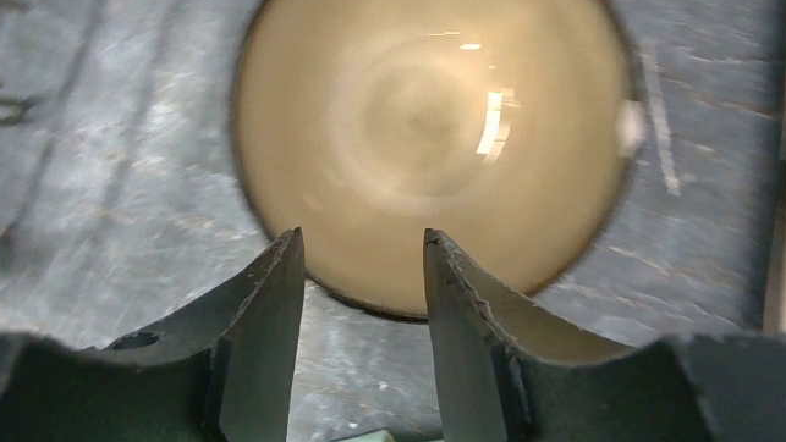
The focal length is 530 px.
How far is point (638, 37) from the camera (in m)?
0.224
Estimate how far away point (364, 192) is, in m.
0.212
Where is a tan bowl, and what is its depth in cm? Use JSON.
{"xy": [434, 78], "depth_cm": 21.1}
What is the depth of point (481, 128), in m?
0.212
